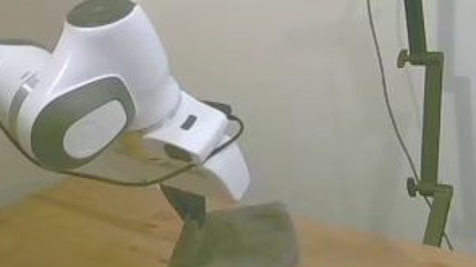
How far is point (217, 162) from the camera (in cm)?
67.9
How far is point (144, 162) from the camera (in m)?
0.761
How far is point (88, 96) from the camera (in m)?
0.597
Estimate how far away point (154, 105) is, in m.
0.663
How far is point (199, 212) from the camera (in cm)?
81.3
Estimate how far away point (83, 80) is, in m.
0.603
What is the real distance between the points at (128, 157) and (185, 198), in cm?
8.6
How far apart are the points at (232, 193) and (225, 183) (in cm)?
1.8
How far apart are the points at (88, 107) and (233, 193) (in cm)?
20.3
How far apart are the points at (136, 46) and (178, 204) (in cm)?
26.6
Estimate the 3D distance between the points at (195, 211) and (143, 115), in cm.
19.2
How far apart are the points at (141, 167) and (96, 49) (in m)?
0.217
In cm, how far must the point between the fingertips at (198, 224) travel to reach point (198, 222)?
2.2
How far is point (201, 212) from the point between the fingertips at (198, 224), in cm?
2.9
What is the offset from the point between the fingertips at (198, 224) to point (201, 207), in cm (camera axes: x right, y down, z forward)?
0.3, -2.6, -2.6
